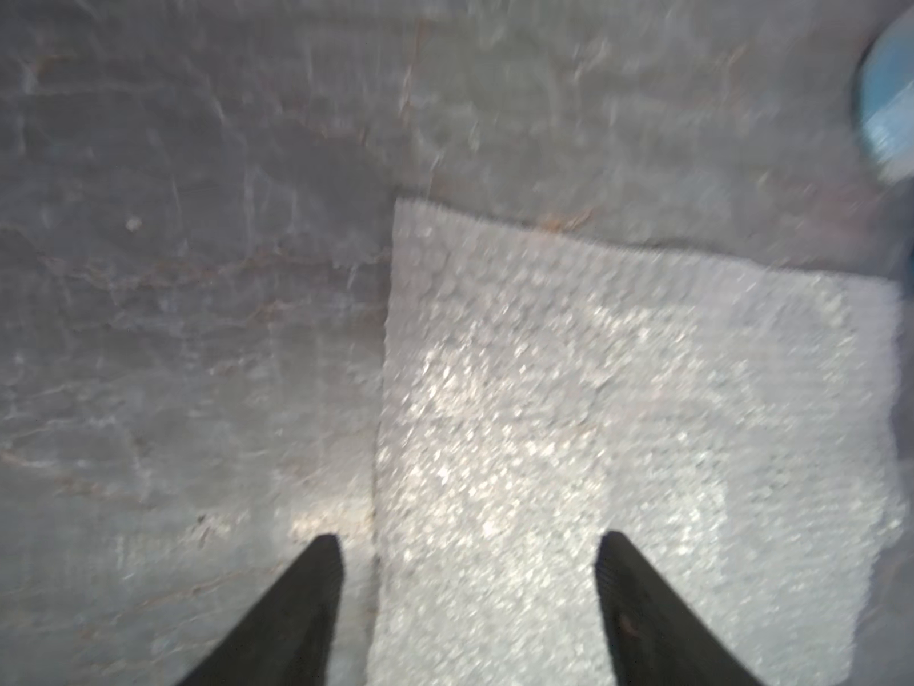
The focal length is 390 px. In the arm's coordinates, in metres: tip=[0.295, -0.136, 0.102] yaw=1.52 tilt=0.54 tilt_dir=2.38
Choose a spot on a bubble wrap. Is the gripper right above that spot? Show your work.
Bubble wrap: at (656, 394)
Spot straight below the gripper: (392, 444)
Gap right in the image ≈ 0.155 m
Gap up in the image ≈ 0.011 m
Image right, in the arm's axes = (cos(yaw), sin(yaw)) = (cos(1.52), sin(1.52)) = (0.051, 0.999)
Image up, in the arm's axes = (-sin(yaw), cos(yaw)) = (-0.999, 0.051)
Move = gap right × image right + gap up × image up = 0.155 × (0.051, 0.999) + 0.011 × (-0.999, 0.051) = (-0.003, 0.155) m
Goal = tip + move = (0.295, -0.136) + (-0.003, 0.155) = (0.292, 0.019) m
Distance to move = √((-0.003)² + 0.155²) = 0.155 m
Lined up (within 0.02 m)? 0.155 ≥ 0.02, so no
